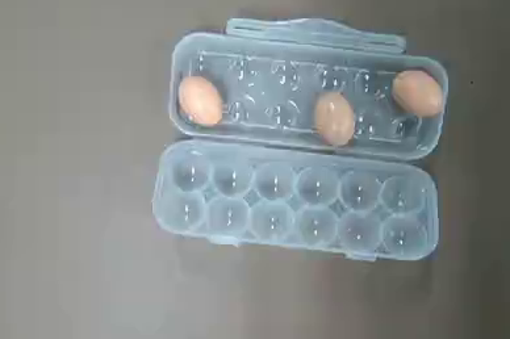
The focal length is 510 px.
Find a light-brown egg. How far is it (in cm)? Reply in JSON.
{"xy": [334, 112], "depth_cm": 54.5}
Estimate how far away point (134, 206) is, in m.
0.604
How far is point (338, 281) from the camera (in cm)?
61.0
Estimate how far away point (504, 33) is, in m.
0.557
